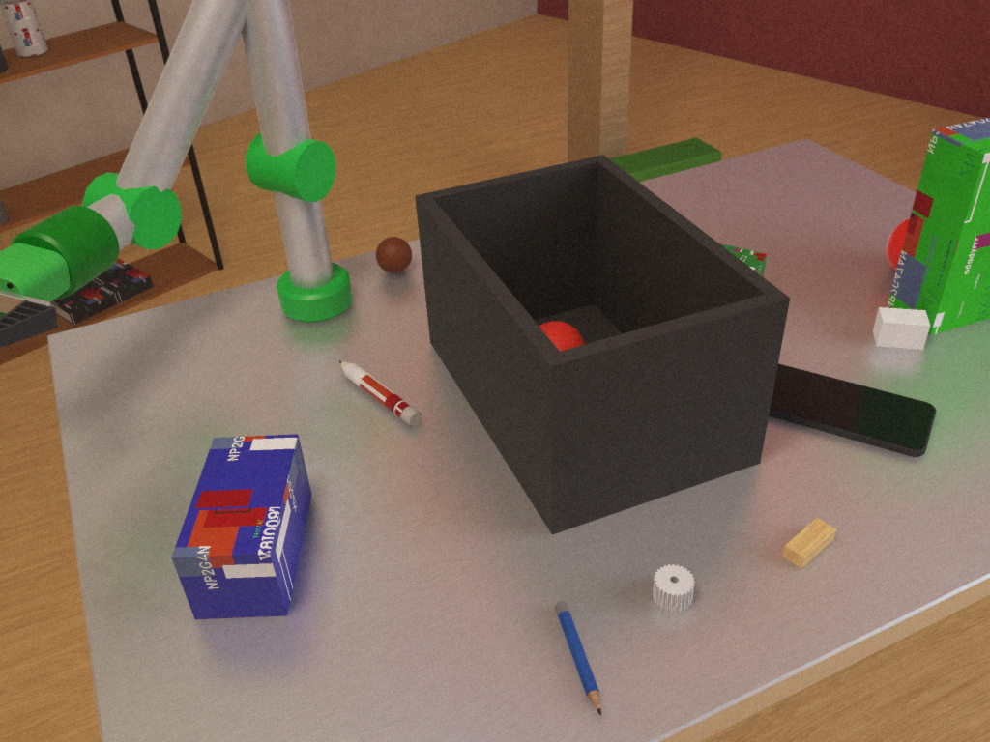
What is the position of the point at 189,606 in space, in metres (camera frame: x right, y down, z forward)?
(-0.225, 0.174, 0.667)

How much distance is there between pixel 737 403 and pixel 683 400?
5.7cm

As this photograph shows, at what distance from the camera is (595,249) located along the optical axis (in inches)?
37.61

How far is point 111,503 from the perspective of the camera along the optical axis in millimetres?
781

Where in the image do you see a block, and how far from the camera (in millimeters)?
(808, 542), 696 millimeters

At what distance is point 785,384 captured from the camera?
861 mm

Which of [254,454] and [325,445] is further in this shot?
[325,445]

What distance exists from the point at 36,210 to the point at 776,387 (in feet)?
6.184

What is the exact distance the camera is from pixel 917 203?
90.1 cm

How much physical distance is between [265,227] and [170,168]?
1.895 meters

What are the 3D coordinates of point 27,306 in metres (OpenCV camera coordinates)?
(-0.363, -0.050, 0.703)

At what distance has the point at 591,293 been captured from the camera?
986mm

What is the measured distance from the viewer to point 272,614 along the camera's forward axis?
2.214ft

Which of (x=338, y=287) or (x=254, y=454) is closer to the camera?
(x=254, y=454)

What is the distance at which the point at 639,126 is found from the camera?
3198 millimetres

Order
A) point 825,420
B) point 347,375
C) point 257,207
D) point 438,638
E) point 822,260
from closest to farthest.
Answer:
point 438,638 → point 825,420 → point 347,375 → point 822,260 → point 257,207

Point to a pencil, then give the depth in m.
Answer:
(578, 654), 0.629 m

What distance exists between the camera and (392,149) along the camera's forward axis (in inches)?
123.03

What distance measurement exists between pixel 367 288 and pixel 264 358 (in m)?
0.163
